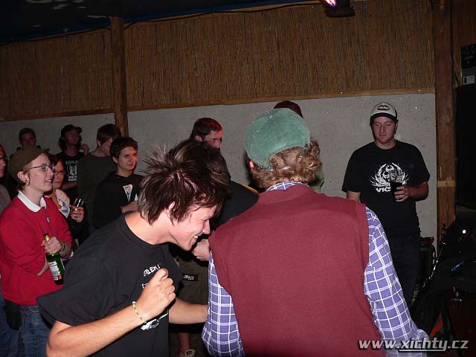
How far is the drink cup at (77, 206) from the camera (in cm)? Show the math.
Endpoints: (77, 197), (77, 218)
Actual size ≈ 12.9 cm
Size in the image = 218 - 197 = 21 px
Focal length ≈ 490 px
Depth = focal length · actual size / size in the image = 490 · 12.9 / 21 = 301.0 cm
